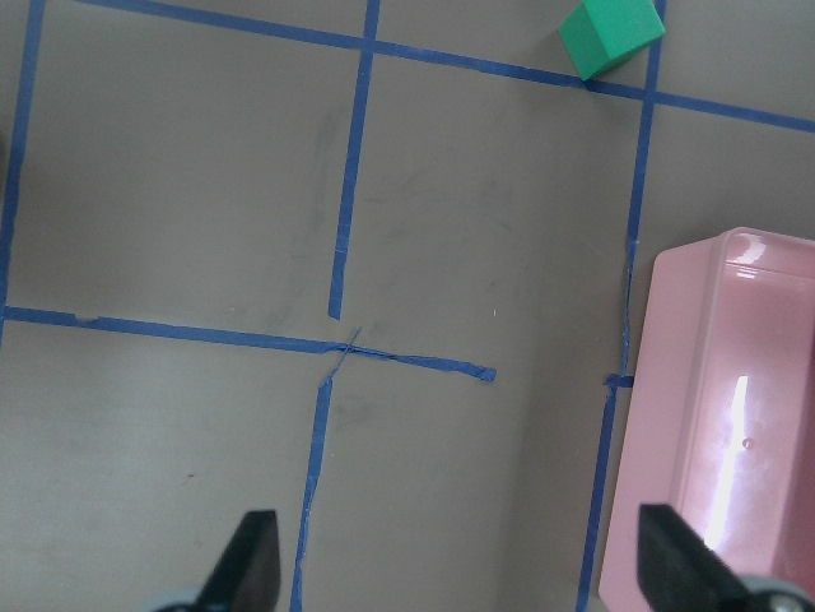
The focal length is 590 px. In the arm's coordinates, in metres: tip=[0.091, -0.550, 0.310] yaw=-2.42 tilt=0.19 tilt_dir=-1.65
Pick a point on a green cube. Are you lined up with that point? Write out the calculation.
Green cube: at (604, 32)
Going straight down, the gripper lands at: (376, 393)
Offset right in the image ~ 0.168 m
Offset up in the image ~ 0.267 m
Image right, in the arm's axes = (cos(yaw), sin(yaw)) = (cos(-2.42), sin(-2.42)) = (-0.751, -0.661)
Image up, in the arm's axes = (-sin(yaw), cos(yaw)) = (0.661, -0.751)
Move = offset right * image right + offset up * image up = 0.168 * (-0.751, -0.661) + 0.267 * (0.661, -0.751) = (0.050, -0.312) m
Target = tip + move = (0.091, -0.550) + (0.050, -0.312) = (0.141, -0.862) m
Length of the move = sqrt(0.050**2 + (-0.312)**2) = 0.316 m
Lined up (within 0.02 m)? 0.316 >= 0.02, so no
